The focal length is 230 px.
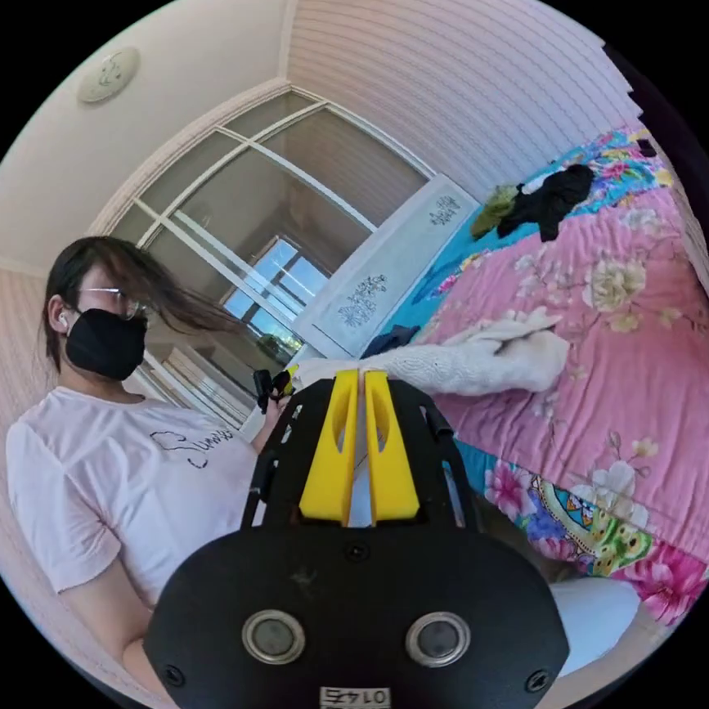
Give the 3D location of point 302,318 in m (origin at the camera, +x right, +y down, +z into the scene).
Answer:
(-0.400, -0.277, 1.723)

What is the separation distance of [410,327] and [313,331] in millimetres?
732

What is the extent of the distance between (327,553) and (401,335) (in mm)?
1349

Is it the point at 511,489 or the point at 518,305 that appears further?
the point at 518,305

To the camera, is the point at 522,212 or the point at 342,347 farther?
the point at 342,347

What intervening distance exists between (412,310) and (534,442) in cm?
133.3

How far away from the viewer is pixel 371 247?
1.810m

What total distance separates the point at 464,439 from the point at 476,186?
8.418 feet

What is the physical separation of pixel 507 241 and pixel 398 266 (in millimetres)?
958

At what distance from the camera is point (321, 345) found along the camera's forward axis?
1739 millimetres

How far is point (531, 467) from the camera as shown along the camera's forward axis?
327mm

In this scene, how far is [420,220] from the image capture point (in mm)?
1886

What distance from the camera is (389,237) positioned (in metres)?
1.836

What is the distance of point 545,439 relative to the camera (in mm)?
324

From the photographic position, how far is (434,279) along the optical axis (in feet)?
5.460

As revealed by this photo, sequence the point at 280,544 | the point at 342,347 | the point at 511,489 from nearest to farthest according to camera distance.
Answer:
the point at 280,544 < the point at 511,489 < the point at 342,347

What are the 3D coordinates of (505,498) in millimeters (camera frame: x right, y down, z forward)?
(326, 304, 366)

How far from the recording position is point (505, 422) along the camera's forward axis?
0.432m

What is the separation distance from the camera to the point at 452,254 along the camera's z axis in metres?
1.625

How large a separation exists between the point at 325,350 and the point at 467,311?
1.100m

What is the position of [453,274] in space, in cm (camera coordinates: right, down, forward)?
(64.8, -53.7, 139.2)

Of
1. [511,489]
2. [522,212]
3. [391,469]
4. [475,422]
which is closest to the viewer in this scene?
[391,469]

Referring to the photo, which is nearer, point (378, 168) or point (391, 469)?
point (391, 469)
